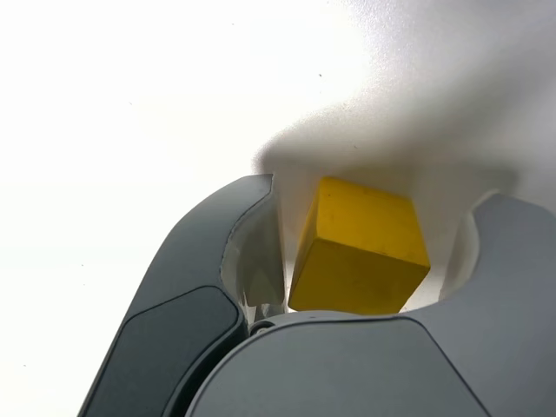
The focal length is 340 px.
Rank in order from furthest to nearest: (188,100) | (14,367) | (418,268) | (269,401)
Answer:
(14,367) → (188,100) → (418,268) → (269,401)

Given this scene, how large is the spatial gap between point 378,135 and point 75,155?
0.137 m

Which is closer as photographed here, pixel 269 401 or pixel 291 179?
pixel 269 401

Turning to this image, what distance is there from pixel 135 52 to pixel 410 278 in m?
0.129

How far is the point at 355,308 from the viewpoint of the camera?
5.01 inches

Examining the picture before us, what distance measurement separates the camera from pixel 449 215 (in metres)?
0.144

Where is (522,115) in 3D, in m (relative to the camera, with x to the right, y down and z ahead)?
(0.086, -0.033, 0.116)

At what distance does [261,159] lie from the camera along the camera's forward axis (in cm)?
14.4

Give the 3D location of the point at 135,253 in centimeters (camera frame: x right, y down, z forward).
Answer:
(-8.0, 2.5, 19.3)

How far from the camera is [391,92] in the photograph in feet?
0.391

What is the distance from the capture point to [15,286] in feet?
0.776

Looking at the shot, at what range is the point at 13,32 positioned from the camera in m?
0.129

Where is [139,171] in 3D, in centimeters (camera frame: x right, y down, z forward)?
(-6.4, -1.7, 15.8)

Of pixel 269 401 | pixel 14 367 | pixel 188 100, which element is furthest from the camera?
pixel 14 367

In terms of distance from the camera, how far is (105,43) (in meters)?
0.126

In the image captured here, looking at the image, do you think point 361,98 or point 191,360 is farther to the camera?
point 361,98

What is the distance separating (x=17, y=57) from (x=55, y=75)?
0.60 inches

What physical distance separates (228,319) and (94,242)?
6.22 inches

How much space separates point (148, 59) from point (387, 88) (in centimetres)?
8.8

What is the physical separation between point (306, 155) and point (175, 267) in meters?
0.078

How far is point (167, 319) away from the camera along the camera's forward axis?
0.069 meters

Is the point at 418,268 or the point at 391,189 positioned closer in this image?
the point at 418,268

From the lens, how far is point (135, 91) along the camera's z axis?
0.135m
